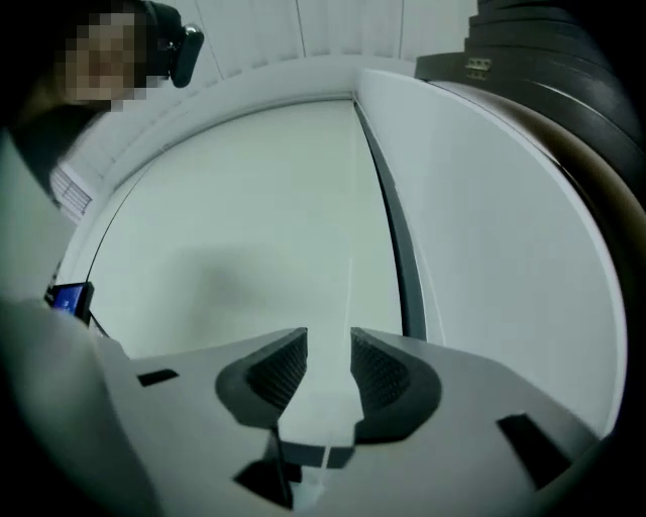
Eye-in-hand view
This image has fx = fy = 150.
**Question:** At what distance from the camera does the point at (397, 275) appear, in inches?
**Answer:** The camera is 10.8 in from the point at (397, 275).

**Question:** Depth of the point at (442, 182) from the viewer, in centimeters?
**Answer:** Looks like 17.9 cm.

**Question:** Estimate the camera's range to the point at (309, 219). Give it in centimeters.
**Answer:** 33.6 cm, roughly.

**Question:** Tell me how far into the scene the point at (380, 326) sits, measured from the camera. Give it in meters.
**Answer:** 0.243 m, roughly.

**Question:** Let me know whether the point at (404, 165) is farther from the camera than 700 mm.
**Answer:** No

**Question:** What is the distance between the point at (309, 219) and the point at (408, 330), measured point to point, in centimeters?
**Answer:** It comes to 29.5 cm.

